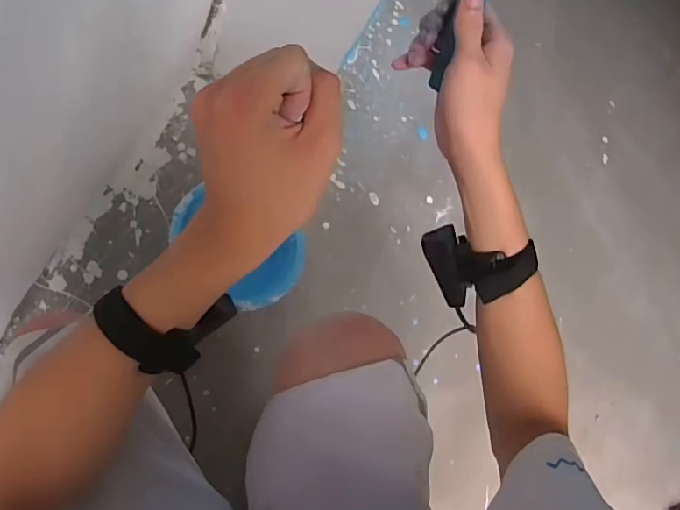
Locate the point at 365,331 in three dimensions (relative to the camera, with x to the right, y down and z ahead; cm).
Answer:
(2.0, 5.6, 39.5)

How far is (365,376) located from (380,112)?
2.373 feet

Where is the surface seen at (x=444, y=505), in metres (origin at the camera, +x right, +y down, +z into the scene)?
(0.199, 0.429, 0.851)

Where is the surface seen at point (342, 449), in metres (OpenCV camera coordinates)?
(0.006, 0.129, 0.341)

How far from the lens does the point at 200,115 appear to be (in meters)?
0.258

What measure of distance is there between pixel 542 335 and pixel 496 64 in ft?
0.698

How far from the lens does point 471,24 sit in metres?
0.366

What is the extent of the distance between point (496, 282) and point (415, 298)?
1.582 ft

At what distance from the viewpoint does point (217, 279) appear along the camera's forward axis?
0.961 ft

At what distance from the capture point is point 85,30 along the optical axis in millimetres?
380

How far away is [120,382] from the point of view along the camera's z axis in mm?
282

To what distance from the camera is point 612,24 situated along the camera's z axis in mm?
1471

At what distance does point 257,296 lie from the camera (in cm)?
67.8

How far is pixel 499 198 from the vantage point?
395mm

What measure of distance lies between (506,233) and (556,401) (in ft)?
0.502

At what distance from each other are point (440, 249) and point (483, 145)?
109 mm

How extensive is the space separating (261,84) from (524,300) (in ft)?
0.900

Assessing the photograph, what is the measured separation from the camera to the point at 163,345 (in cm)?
28.5
